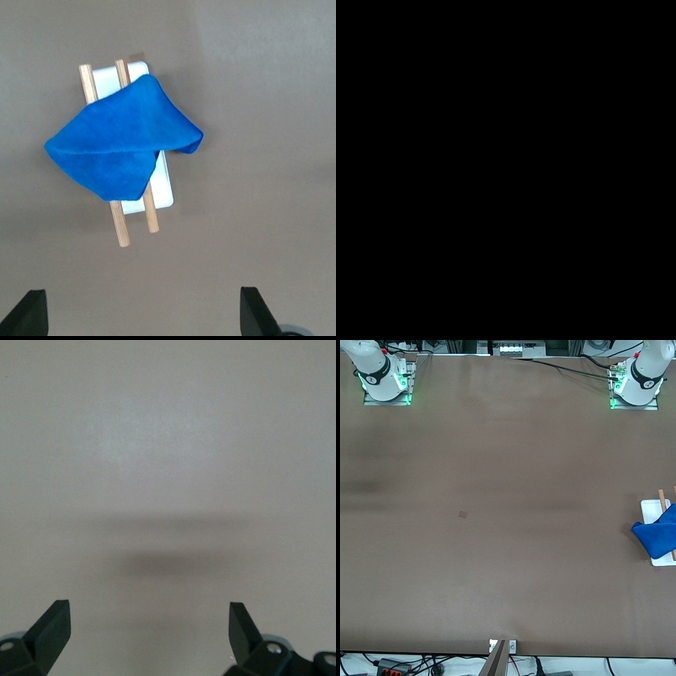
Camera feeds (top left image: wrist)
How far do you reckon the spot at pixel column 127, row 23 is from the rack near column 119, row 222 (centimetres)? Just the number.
29.8
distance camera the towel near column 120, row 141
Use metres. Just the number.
0.405
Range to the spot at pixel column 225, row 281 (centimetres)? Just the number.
60.1
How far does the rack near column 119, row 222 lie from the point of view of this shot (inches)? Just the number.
17.1
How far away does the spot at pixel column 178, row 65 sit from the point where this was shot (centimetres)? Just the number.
51.1
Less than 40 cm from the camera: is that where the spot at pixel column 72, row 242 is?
No.
